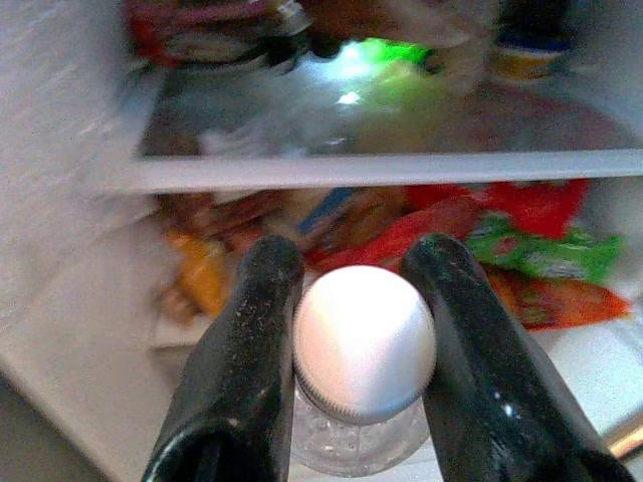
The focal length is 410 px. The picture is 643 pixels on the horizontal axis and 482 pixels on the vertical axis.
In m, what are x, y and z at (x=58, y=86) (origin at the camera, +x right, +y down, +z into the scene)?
(-0.174, -0.100, 0.266)

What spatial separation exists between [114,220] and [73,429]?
17.1 centimetres

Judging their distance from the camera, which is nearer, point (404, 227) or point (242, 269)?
point (242, 269)

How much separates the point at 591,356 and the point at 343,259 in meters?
0.365

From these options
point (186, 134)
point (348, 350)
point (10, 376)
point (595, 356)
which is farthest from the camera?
point (595, 356)

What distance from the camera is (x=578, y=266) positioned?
1.393 ft

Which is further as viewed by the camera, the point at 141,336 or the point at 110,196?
the point at 141,336

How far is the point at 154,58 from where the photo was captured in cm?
36.7

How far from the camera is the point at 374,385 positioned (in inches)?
2.73

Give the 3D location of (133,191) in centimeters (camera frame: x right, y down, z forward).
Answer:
(-13.8, -3.5, 29.3)

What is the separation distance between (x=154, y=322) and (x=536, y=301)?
1.403ft

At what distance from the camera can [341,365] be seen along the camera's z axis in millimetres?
71

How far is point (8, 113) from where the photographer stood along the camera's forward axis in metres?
0.228

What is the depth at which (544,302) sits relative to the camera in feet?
1.543

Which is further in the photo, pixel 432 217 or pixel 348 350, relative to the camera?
pixel 432 217

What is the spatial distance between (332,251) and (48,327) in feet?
0.910

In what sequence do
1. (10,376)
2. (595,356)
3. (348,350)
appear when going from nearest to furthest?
(348,350) → (10,376) → (595,356)

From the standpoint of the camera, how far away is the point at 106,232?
1.129 feet

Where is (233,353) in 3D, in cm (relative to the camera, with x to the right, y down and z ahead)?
(-1.4, 1.7, 6.0)

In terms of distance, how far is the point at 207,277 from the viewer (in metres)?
0.439

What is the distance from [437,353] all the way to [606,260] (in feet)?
1.430

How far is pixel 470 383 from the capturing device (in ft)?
0.197

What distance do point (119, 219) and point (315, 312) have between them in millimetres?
322
